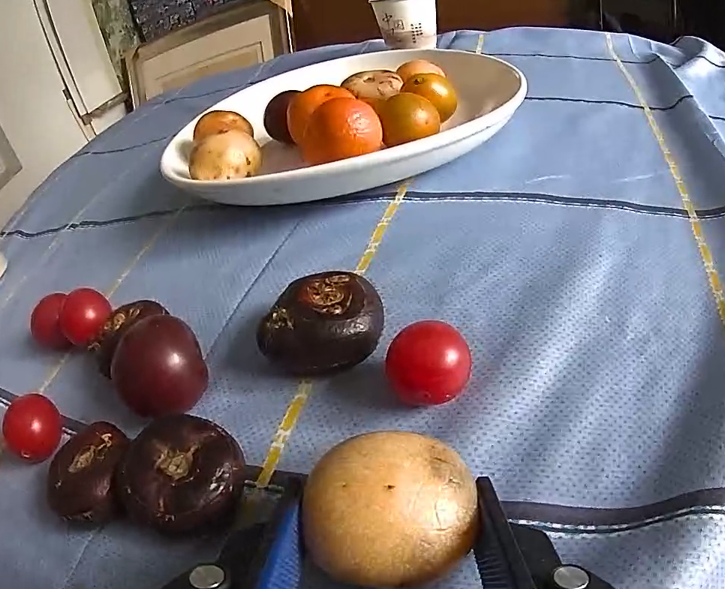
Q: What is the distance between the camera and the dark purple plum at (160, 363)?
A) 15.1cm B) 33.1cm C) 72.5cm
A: A) 15.1cm
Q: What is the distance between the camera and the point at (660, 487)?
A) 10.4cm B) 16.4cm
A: A) 10.4cm
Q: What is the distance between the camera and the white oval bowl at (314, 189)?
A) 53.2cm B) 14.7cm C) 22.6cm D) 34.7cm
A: C) 22.6cm
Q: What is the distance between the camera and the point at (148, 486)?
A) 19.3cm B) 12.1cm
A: B) 12.1cm
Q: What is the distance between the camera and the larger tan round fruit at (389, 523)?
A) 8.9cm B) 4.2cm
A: A) 8.9cm
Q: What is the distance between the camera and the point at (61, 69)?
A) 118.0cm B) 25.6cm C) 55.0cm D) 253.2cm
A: A) 118.0cm
